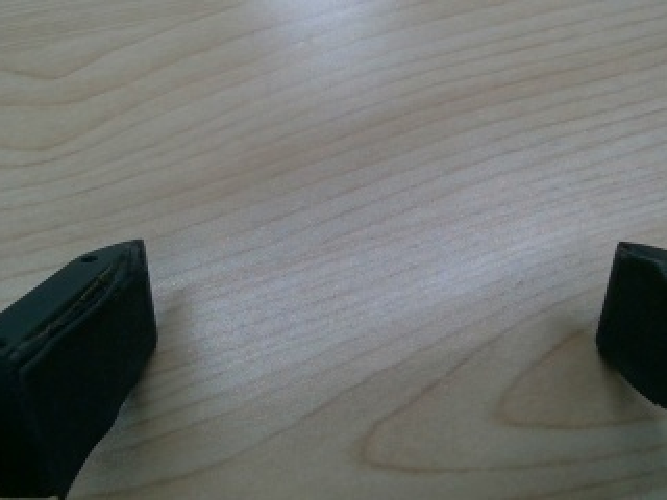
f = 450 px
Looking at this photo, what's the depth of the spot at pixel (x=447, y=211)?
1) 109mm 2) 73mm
1
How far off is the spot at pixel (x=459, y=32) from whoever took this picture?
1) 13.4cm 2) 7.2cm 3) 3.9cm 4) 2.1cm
1
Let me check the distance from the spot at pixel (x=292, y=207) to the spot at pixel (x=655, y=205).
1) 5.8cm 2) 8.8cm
2
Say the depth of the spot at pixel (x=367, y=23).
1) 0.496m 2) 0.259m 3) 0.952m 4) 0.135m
4
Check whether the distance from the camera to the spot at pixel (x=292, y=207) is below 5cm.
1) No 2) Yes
1
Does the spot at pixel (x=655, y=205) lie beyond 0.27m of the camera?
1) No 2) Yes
1
